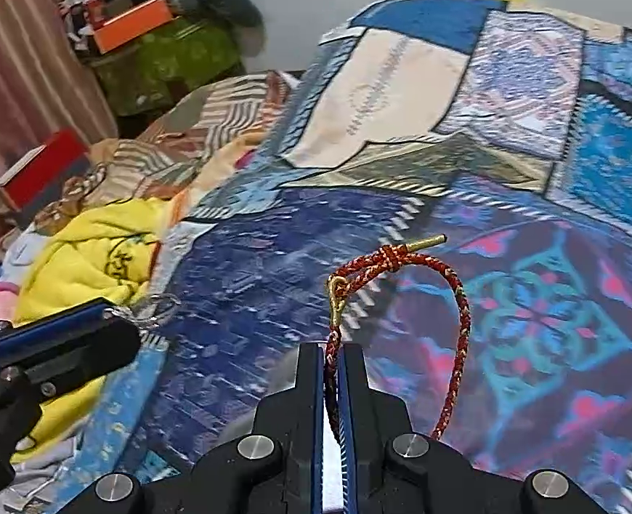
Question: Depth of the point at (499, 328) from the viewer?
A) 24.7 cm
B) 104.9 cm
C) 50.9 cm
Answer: A

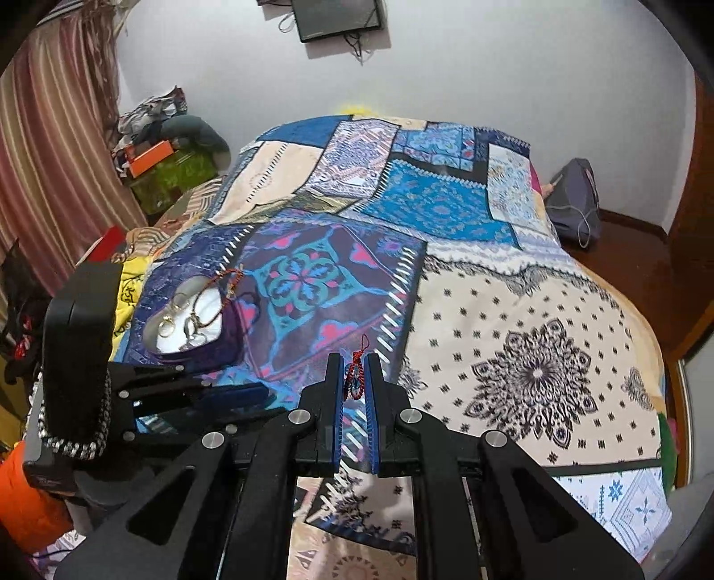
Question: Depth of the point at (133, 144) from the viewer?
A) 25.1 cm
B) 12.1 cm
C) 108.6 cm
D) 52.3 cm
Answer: C

